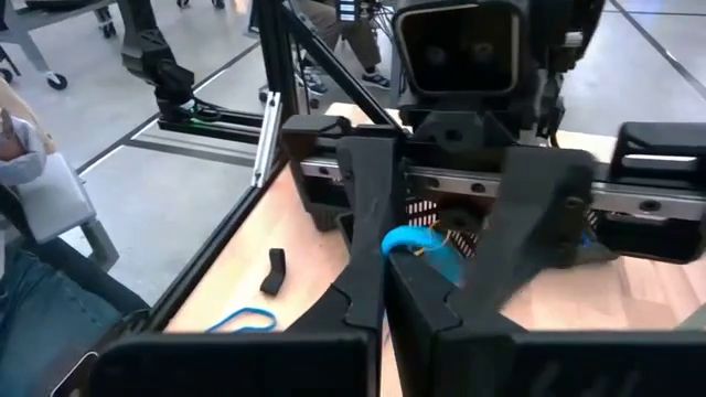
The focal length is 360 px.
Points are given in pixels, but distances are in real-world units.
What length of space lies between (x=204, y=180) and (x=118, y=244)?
0.51 m

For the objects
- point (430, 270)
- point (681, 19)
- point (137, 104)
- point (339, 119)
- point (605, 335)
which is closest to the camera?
point (605, 335)

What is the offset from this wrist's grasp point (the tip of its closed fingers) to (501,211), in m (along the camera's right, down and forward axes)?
(0.042, -0.013, 0.017)

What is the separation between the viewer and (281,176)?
58.1cm

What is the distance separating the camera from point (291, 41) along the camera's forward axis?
0.52 metres

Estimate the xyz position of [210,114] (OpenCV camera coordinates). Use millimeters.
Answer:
(-276, -160, 698)

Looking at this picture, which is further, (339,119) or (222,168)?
(222,168)

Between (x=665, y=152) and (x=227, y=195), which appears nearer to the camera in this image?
(x=665, y=152)

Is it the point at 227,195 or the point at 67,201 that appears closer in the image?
the point at 67,201

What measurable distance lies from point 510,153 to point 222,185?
1890 millimetres

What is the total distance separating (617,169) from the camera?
139mm

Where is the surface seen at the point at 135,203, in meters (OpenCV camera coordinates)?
(-1.082, 0.036, 1.785)

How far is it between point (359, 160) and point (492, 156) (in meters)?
0.06

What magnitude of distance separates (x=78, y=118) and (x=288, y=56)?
104.99 inches

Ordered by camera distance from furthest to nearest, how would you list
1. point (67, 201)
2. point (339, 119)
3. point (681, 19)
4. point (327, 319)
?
point (681, 19) → point (67, 201) → point (339, 119) → point (327, 319)

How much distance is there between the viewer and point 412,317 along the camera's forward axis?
74mm

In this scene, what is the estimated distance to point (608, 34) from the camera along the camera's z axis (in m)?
3.49

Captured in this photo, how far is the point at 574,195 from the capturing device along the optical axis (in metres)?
0.13

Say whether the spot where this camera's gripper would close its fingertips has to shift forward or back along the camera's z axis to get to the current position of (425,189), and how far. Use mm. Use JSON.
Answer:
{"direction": "forward", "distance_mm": 68}

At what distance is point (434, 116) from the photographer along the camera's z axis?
0.16m

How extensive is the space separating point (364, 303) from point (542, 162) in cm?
9.3

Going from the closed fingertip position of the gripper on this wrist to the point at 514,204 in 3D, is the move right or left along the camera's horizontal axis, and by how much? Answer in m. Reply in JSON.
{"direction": "right", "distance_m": 0.047}

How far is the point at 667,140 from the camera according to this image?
0.12m

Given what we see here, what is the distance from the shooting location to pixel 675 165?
130 mm

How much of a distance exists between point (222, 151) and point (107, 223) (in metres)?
0.70

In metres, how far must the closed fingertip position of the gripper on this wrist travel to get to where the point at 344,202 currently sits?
0.10

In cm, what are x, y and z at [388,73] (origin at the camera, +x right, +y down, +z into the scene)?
(26.6, -87.5, 254.9)
